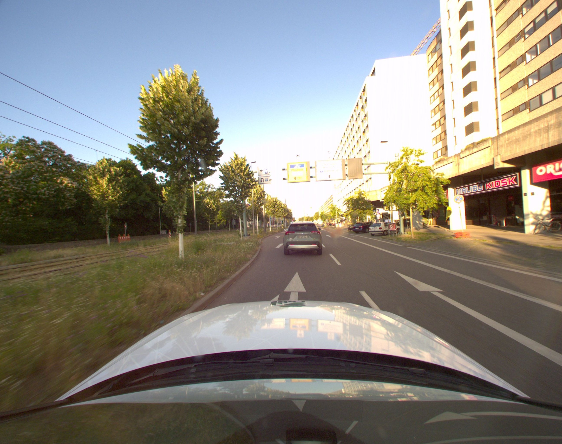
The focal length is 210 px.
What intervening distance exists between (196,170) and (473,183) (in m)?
22.2

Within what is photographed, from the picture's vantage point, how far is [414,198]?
1491 cm

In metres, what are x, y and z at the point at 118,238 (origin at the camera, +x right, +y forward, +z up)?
(-24.93, 31.40, -2.65)

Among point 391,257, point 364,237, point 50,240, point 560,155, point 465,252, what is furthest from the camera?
point 50,240

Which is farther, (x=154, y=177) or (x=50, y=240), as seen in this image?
(x=154, y=177)

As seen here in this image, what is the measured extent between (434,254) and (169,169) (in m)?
11.8

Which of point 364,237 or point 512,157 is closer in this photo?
point 512,157

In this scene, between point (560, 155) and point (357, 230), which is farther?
point (357, 230)

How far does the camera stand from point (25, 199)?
2279cm

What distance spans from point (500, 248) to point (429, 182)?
20.0 feet

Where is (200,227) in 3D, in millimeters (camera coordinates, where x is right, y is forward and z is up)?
(-23611, 58414, -1726)

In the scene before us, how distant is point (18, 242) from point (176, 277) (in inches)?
1181

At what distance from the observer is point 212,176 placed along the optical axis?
8280 millimetres

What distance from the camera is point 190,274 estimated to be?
213 inches

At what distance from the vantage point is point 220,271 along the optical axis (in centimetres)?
628

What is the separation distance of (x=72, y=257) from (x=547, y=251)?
80.5 feet

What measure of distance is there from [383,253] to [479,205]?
22611 mm

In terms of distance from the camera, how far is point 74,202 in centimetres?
2635

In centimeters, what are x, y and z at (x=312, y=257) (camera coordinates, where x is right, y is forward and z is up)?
(124, 955, -164)

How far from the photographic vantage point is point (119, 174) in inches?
733

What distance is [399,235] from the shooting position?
19.4m

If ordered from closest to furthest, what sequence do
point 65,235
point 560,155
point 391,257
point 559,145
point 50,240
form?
1. point 391,257
2. point 559,145
3. point 560,155
4. point 50,240
5. point 65,235

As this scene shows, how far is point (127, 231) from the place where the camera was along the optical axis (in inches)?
1359
